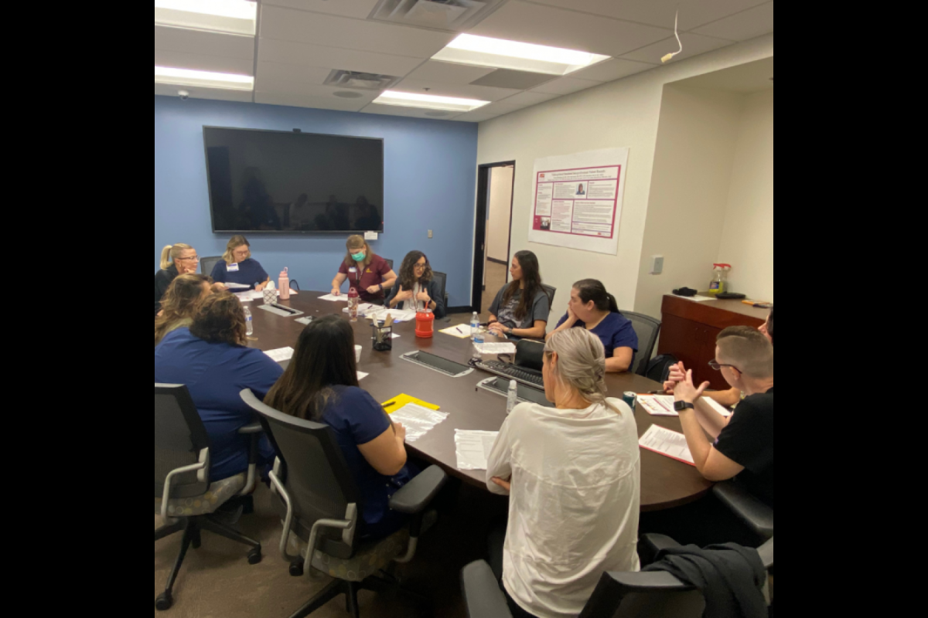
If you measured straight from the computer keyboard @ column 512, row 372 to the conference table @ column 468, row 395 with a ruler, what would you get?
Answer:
That's roughly 0.29 metres.
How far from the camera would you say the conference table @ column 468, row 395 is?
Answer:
It's 2.30 metres away.
